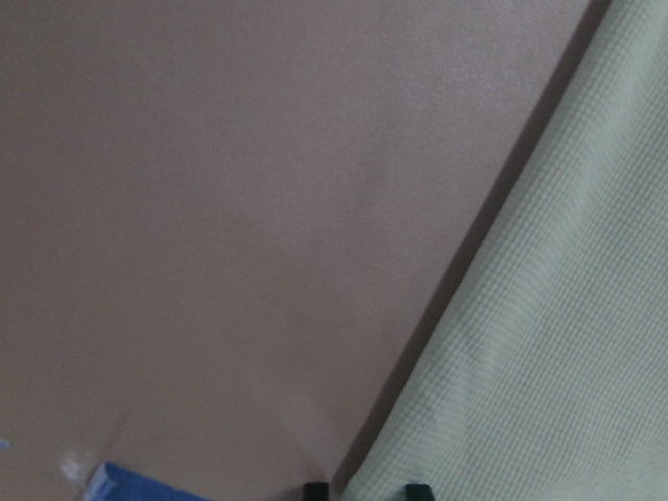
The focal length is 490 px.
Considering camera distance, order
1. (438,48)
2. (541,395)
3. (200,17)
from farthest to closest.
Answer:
(541,395) > (438,48) > (200,17)

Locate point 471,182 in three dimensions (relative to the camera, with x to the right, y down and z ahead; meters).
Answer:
(0.040, -0.021, 0.144)

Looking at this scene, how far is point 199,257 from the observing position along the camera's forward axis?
12.3cm

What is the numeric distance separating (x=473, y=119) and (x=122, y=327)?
0.110 metres

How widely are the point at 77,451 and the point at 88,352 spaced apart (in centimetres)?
2.7

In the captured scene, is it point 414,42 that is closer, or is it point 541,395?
point 414,42

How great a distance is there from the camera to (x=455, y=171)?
14.1cm

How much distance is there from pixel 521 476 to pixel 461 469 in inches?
0.87

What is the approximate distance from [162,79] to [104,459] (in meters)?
0.096

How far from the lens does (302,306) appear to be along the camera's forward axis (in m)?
0.134

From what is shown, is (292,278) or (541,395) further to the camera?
(541,395)

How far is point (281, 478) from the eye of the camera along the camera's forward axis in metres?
0.142

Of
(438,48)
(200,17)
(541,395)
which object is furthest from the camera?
(541,395)

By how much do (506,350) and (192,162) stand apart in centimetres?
10.9

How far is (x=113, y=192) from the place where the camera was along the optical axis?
0.373 ft

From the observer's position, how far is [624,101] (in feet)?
0.487

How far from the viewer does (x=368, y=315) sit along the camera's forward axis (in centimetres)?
14.1

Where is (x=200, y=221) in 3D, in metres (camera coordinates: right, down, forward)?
(-0.033, -0.008, 0.121)

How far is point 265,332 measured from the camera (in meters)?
0.132

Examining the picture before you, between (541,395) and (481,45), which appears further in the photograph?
(541,395)

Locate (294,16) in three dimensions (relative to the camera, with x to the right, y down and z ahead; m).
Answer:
(-0.010, -0.058, 0.119)

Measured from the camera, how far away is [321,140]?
5.00 inches

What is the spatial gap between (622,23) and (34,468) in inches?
7.93
